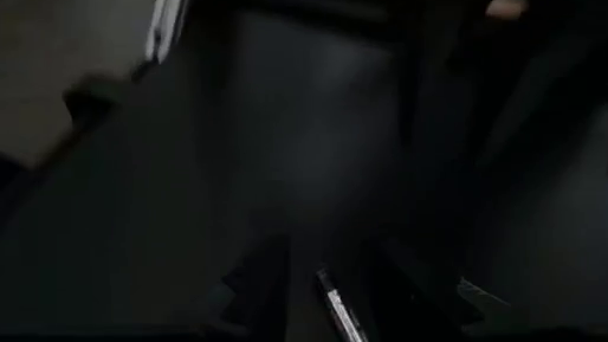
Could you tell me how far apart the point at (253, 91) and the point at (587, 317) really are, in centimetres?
Approx. 23.7 centimetres.
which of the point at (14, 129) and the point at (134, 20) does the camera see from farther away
The point at (134, 20).
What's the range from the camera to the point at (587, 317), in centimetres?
Approx. 19.2 centimetres.
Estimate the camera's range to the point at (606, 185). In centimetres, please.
Approx. 26.0 centimetres.
